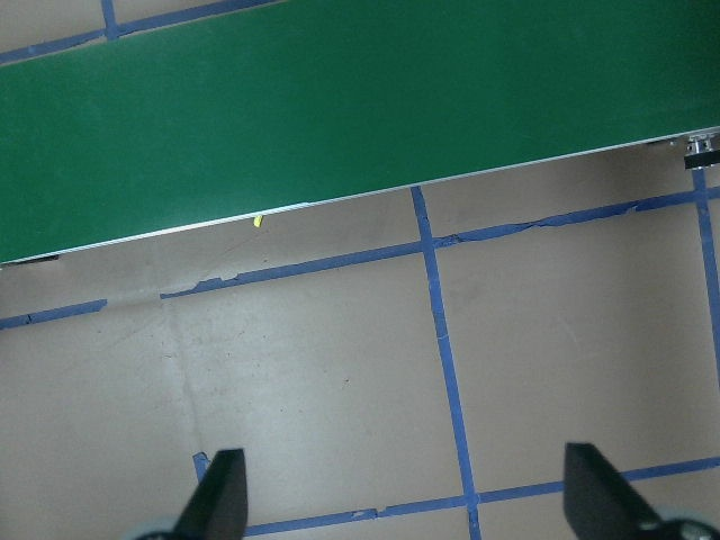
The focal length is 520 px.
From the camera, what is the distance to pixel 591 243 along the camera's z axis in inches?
18.23

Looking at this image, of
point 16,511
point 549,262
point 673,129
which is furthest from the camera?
point 16,511

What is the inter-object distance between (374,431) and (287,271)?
0.171 m

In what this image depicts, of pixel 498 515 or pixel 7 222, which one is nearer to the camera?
pixel 7 222

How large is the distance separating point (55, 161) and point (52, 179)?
0.014 metres

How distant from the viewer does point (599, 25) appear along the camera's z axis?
37.9 cm

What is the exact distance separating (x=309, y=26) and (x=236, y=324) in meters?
0.265

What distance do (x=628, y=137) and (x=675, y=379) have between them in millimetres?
233

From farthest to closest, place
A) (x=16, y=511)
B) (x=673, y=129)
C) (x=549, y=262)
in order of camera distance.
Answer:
(x=16, y=511)
(x=549, y=262)
(x=673, y=129)

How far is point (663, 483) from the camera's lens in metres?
0.479

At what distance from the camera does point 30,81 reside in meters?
0.405

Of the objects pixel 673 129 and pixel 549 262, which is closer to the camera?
pixel 673 129

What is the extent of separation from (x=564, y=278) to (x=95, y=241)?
39.8 centimetres

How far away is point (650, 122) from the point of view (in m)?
0.381

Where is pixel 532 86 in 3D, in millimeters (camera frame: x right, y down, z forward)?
(124, -135, 384)

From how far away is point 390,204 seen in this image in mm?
469

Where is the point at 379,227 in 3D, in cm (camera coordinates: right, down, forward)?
(1.4, -3.8, 47.2)

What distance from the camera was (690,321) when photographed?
0.465 m

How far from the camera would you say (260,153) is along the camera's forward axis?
0.401 m

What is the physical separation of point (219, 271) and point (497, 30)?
0.309 meters

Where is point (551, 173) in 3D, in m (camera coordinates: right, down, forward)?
(0.165, -0.084, 0.459)

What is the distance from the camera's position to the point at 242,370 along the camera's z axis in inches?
19.32

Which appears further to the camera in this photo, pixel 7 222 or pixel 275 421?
pixel 275 421
